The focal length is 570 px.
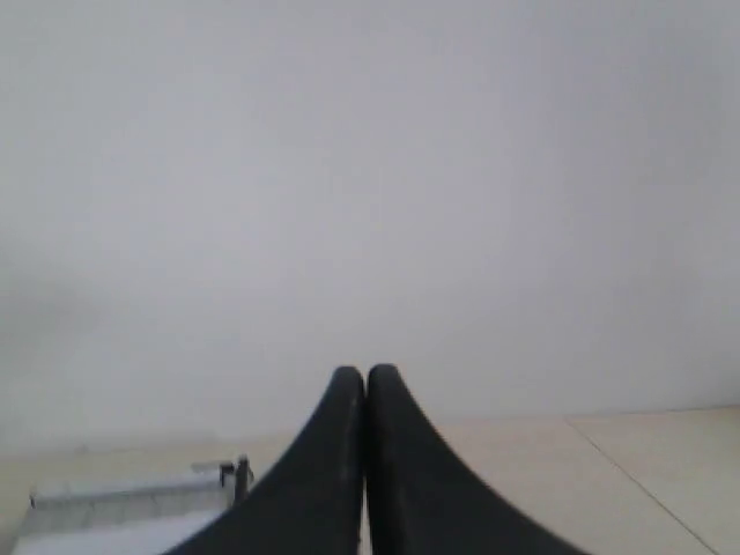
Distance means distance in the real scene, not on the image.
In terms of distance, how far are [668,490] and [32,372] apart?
68.6 centimetres

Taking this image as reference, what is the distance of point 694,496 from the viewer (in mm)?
567

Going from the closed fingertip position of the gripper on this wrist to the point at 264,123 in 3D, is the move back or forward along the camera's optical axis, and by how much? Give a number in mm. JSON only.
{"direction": "forward", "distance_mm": 494}

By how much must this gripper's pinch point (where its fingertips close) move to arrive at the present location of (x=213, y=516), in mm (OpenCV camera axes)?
(-130, 190, 364)

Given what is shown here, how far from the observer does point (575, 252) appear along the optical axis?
69.9 cm

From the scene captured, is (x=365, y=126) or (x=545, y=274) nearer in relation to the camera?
(x=365, y=126)

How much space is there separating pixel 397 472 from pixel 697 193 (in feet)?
2.46

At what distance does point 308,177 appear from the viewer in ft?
2.08

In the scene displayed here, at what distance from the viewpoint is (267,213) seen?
636 mm

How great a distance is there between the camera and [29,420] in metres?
0.65

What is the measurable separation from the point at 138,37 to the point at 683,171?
63.5 cm

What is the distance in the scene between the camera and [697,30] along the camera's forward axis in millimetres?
656

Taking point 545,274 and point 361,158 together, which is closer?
point 361,158

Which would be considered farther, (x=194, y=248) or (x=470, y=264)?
(x=470, y=264)

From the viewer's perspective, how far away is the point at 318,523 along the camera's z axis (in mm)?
65

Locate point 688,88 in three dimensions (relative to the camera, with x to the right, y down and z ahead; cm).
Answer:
(37.4, -19.2, 67.1)

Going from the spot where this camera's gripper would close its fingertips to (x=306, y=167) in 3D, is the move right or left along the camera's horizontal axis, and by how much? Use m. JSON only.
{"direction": "left", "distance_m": 0.067}

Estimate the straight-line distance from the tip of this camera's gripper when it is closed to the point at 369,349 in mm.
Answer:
575

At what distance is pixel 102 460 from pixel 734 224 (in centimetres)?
81.1

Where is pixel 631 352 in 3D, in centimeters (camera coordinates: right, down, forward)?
(34.0, 12.8, 74.0)

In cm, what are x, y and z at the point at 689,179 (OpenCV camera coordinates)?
(39.0, -8.9, 69.8)

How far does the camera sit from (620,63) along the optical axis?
0.65 m

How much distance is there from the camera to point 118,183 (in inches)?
23.93

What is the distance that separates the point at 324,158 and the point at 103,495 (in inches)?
15.35

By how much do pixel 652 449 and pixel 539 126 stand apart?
1.292 feet
